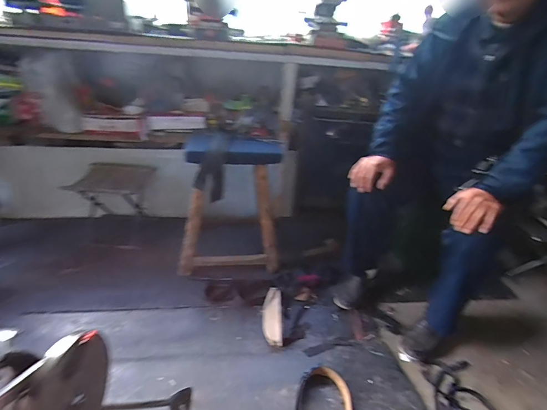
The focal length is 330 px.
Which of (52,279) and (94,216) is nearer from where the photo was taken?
(52,279)

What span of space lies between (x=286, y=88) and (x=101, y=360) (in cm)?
113.6

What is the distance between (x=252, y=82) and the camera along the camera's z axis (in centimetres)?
134.3

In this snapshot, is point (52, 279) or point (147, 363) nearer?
point (147, 363)

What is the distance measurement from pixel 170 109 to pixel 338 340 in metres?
1.12

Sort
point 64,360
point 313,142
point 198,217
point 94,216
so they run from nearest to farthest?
1. point 64,360
2. point 198,217
3. point 94,216
4. point 313,142

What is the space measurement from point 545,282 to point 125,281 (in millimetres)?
1469

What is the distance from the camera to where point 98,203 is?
1.31 meters

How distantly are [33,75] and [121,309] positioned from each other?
87.0 cm

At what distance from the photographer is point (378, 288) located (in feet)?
3.82

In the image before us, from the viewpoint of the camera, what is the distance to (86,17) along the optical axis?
1.09 meters

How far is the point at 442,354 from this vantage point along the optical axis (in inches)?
37.49

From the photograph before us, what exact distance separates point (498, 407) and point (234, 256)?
2.994ft

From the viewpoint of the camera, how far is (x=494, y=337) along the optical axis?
983 millimetres

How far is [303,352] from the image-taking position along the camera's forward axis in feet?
3.22

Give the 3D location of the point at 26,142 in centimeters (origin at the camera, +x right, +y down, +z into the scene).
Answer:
(-98.0, -25.0, 129.8)

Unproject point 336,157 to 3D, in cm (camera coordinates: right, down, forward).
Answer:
(28.6, -21.5, 148.4)

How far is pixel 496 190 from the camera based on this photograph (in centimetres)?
86.8

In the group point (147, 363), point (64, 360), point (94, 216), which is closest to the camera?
point (64, 360)

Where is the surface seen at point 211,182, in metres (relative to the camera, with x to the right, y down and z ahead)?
(-0.209, -0.078, 1.109)

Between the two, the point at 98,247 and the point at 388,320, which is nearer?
the point at 388,320

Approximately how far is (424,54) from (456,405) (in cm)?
91.5

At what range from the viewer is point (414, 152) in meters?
1.06
